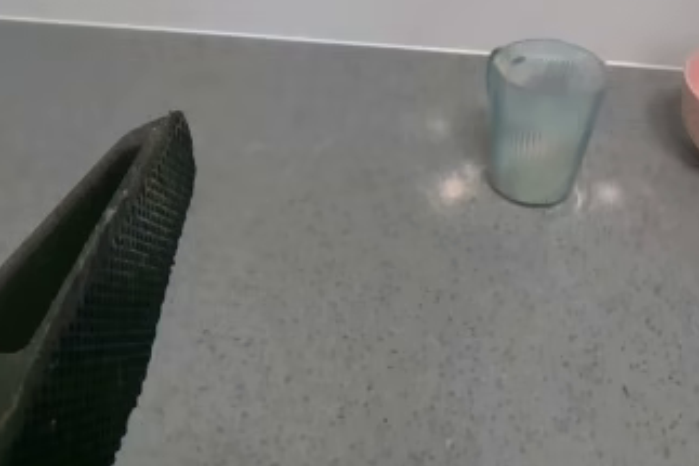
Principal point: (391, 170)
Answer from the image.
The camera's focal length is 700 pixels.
Give the position of the cup in the camera frame (x right, y down, z forward), in m. (0.111, -0.035, 0.513)
